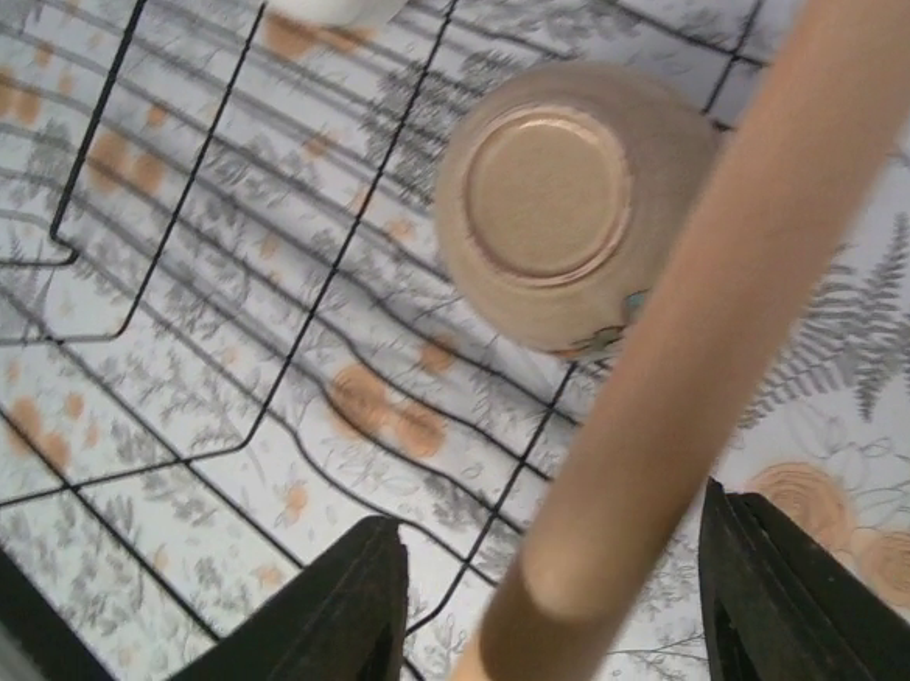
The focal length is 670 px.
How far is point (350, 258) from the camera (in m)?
0.354
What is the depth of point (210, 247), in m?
0.396
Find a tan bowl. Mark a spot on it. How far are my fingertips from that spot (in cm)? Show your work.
Where the fingertips would meet: at (548, 551), depth ≈ 9.5 cm
Tan bowl: at (579, 156), depth ≈ 20.5 cm
Forward = object depth - fingertip depth = 20.5 - 9.5 = 11.0 cm
Right of the fingertips ≈ 1.2 cm
Down from the fingertips ≈ -8.2 cm
Straight-line distance = sqrt(forward^2 + right^2 + down^2) = sqrt(11.0^2 + 1.2^2 + (-8.2)^2) = 13.8 cm
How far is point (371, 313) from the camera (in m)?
0.346
